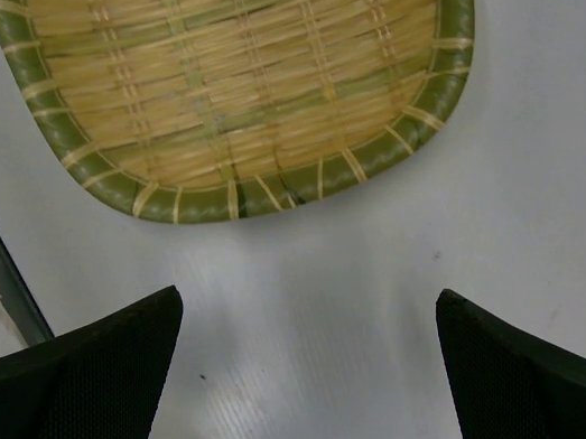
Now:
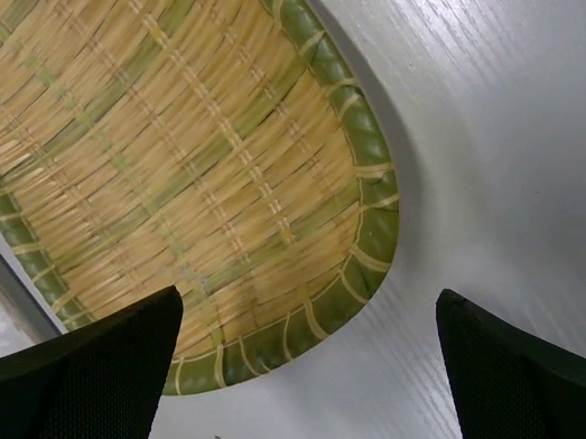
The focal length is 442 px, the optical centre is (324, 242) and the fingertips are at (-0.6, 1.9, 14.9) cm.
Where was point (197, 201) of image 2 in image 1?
[234, 37]
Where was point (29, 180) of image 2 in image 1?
out of view
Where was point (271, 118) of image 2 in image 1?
out of view
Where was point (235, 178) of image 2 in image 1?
[287, 27]
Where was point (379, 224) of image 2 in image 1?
[447, 88]
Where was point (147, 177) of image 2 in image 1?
out of view
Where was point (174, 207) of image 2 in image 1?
[204, 35]
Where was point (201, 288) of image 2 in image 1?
[213, 125]
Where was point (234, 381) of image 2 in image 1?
[249, 213]
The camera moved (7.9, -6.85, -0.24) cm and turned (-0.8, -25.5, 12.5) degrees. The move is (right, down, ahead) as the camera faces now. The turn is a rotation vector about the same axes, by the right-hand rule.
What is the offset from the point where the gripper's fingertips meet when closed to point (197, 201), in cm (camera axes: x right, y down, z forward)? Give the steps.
Same point in image 1: (234, 37)
Lens distortion: small
Without the rotation = (234, 37) rotated by (0.8, 25.5, -12.5) degrees = (389, 35)
Parallax in x = 389 - 197 = 192 px
Pixels from centre = 389 - 324 = 65 px
Depth = (focal length * move right - pixels from centre * move ahead) / parallax = (442 * 7.9 - 65 * (-0.24)) / 192 = (3491.8 - (-15.6)) / 192 = 3507.4 / 192 = 18.3 cm
Right of the camera = (x - centre x) * depth / focal length = (197 - 324) * 18.3 / 442 = -5.3 cm
Down from the camera = (y - centre y) * depth / focal length = (201 - 242) * 18.3 / 442 = -1.7 cm
Offset = (right, down, depth) - fingertips = (-5.3, -1.7, 18.3) - (-0.6, 1.9, 14.9) = (-4.7, -3.6, 3.4) cm
Between the fingers? no
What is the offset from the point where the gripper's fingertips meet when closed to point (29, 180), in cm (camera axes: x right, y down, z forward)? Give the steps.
Same point in image 1: out of view, so can't triangulate
Estimated depth: about 19.0 cm
Right of the camera: about -12.9 cm
Down from the camera: about -2.7 cm
Offset = (right, down, depth) - fingertips = (-12.9, -2.7, 19.0) - (-0.6, 1.9, 14.9) = (-12.3, -4.6, 4.1) cm
Between the fingers? no
